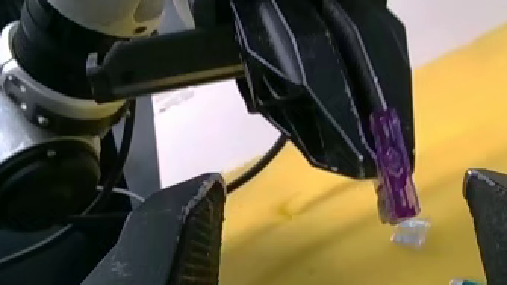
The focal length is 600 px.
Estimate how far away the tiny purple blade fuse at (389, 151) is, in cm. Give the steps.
True span: about 2.0 cm
Opposite edges: (383, 109), (401, 219)
Span in the image = sqrt((401 - 383)^2 + (219 - 109)^2) = 111 px
Depth = focal length * true span / span in the image = 600 * 2.0 / 111 = 10.8 cm
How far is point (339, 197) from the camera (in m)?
0.380
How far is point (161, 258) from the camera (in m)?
0.069
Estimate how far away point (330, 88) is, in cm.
11.6
